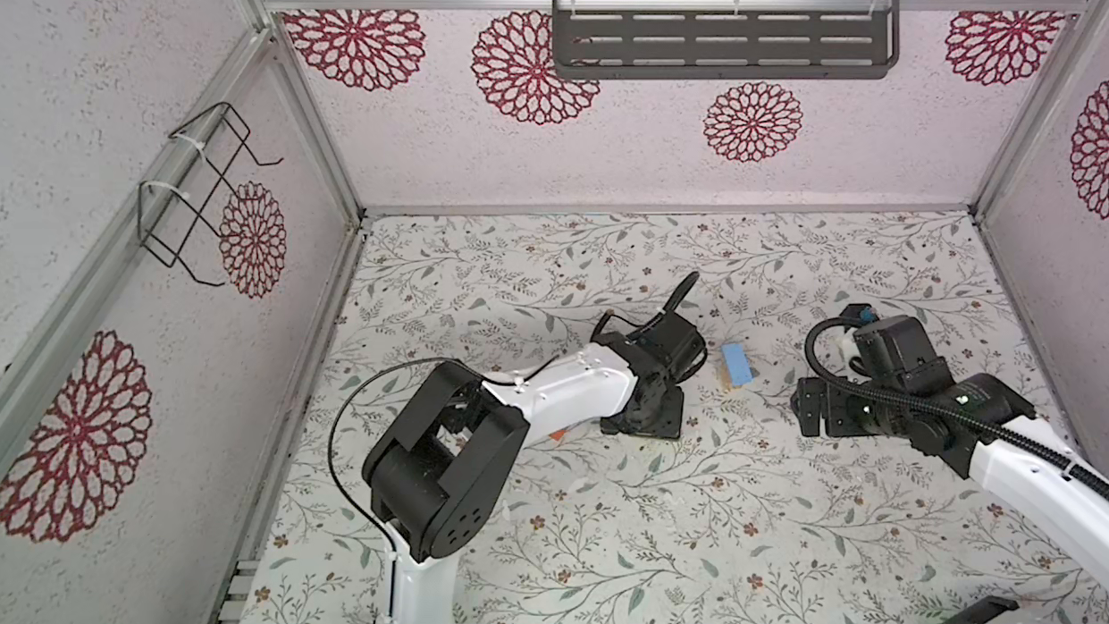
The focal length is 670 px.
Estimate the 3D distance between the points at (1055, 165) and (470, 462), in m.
1.045
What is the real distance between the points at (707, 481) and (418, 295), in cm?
56.2
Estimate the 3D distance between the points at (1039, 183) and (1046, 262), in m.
0.136
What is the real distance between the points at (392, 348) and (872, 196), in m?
0.905
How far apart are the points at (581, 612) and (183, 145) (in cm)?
73.6
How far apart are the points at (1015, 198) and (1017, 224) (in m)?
0.053
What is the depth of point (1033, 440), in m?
0.528
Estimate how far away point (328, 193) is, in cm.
120.6
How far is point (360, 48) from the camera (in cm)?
102.8
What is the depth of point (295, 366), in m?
1.087
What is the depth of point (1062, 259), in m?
1.100
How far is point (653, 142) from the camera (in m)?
1.174
